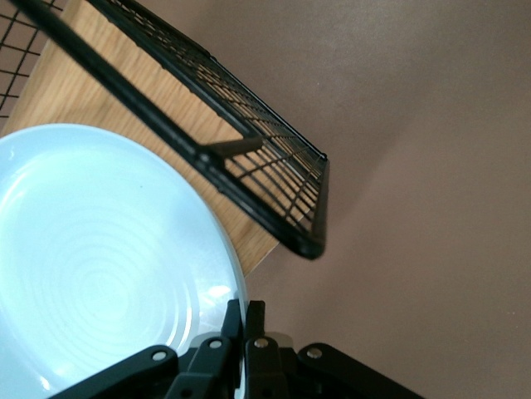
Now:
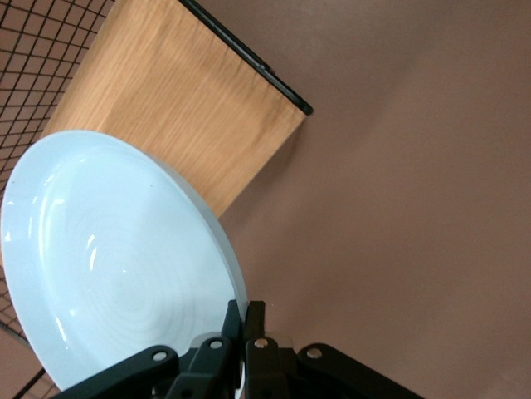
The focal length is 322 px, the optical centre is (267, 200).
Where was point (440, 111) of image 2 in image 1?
[508, 169]
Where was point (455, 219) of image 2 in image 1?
out of view
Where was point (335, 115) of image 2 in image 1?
[364, 171]
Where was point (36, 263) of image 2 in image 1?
out of view
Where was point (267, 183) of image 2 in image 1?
[277, 252]
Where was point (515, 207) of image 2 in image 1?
out of view
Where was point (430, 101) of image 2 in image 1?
[492, 156]
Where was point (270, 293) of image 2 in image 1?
hidden
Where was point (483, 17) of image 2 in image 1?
out of view
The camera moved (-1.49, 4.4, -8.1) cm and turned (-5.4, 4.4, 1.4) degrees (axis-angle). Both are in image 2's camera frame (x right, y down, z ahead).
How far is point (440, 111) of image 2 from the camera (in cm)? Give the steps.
In image 1: (508, 169)
Lens distortion: small
Without the rotation = (508, 169) rotated by (5.4, -4.4, -1.4) degrees = (473, 135)
Shift in x = 473 - 440 = 33 px
Pixels from centre = 473 - 267 = 206 px
Depth = (focal length * move right - pixels from centre * move ahead) / shift = (322 * (-1.49) - 206 * (-8.1)) / 33 = (-479.78 - (-1668.6)) / 33 = 1188.82 / 33 = 36.0 cm
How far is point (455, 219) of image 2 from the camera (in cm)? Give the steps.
In image 1: out of view, so can't triangulate
Depth by eye ~ 39.8 cm
